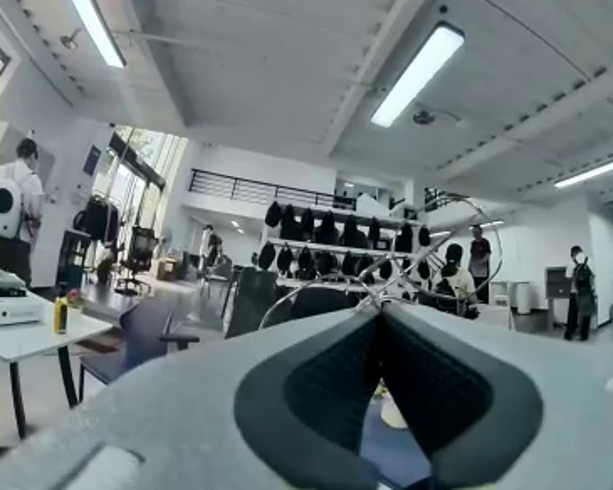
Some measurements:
From the viewpoint of this photo, pixel 244,172 is 5.5 meters away.
From the viewpoint of this photo, pixel 600,331 is 2.6 meters away.
From the viewpoint of this photo, pixel 192,126 is 3.2 meters away.
From the viewpoint of this photo, pixel 282,281 is 2.7 meters away.
From the viewpoint of this photo, pixel 395,131 is 2.7 meters away.
From the viewpoint of this photo, pixel 251,69 is 2.1 meters away.
